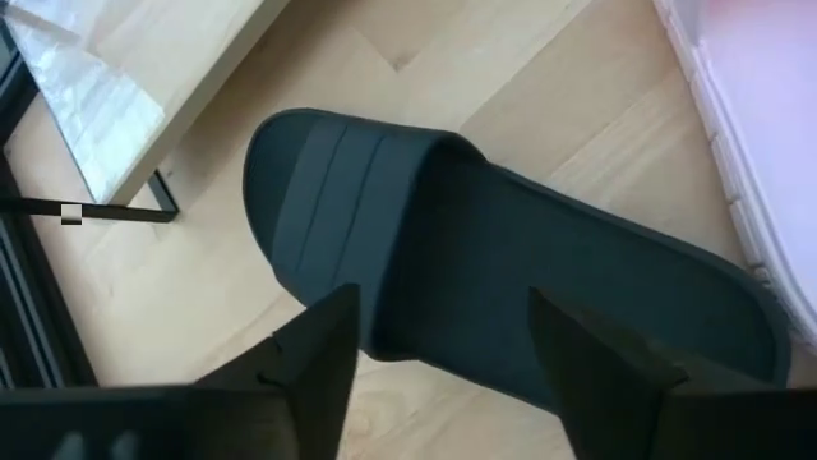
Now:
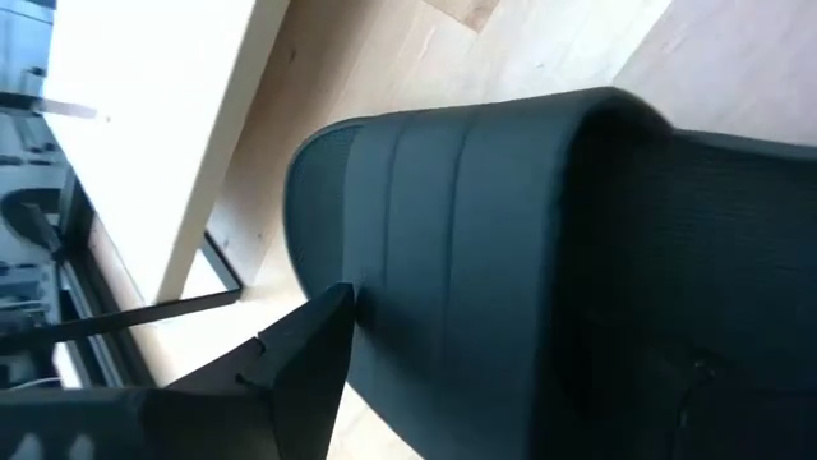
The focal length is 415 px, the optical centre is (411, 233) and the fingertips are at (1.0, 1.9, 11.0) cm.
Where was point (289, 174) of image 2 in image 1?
[255, 136]
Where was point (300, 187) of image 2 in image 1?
[262, 149]
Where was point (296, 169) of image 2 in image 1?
[262, 134]
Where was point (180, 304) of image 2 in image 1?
[125, 210]
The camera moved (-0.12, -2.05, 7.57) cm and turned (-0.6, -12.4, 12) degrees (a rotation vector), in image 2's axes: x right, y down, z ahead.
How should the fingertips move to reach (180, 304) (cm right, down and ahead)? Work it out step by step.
Match in image 1: (125, 210)
Lens distortion: small
Corrected for the turn = (125, 210) rotated by (0.6, 12.4, -12) degrees = (242, 253)
Shift in x = 242 - 180 = 62 px
Pixels from centre = 242 - 411 = -169 px
Depth = (focal length * move right - pixels from centre * move ahead) / shift = (415 * (-0.12) - (-169) * 7.57) / 62 = (-49.8 - (-1279.33)) / 62 = 1229.53 / 62 = 19.8 cm
Right of the camera = (x - centre x) * depth / focal length = (180 - 411) * 19.8 / 415 = -11.0 cm
Down from the camera = (y - centre y) * depth / focal length = (304 - 233) * 19.8 / 415 = 3.4 cm
From the fingertips = (right, down, depth) - fingertips = (-11.0, 3.4, 19.8) - (1.0, 1.9, 11.0) = (-12.0, 1.5, 8.8) cm
Between the fingers? no
